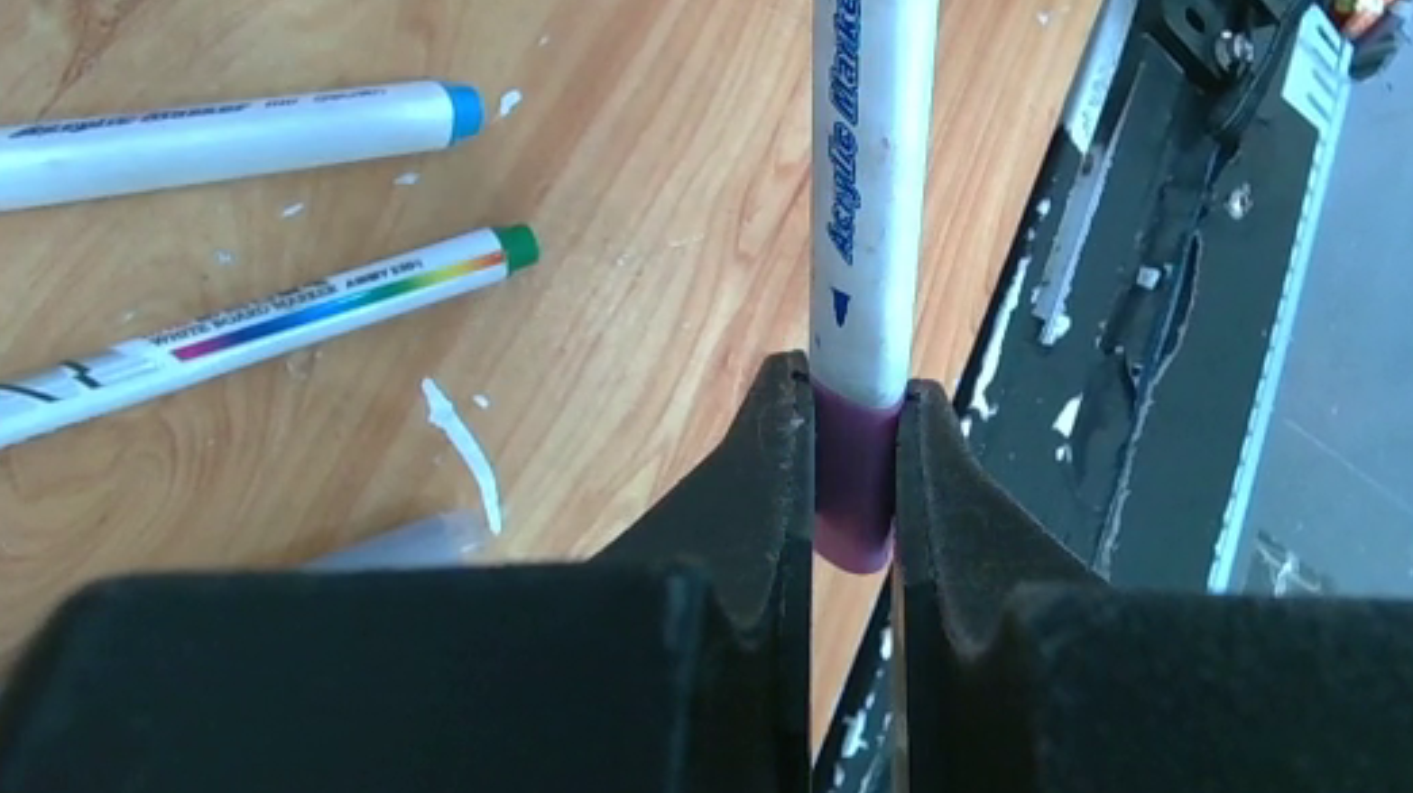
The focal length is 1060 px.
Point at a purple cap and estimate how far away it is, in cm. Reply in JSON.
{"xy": [856, 437], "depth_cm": 11.7}
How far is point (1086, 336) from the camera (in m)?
0.32
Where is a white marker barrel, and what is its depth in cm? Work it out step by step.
Position in the image: (63, 161)
Endpoints: (225, 105), (235, 177)
Span in pixels = √((235 − 225)² + (177 − 105)²) = 73 px
Real span ≈ 1.2 cm
Depth = focal length × real span ÷ span in pixels = 1060 × 1.2 ÷ 73 = 17.4 cm
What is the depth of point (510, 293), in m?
0.21
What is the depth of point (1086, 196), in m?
0.32
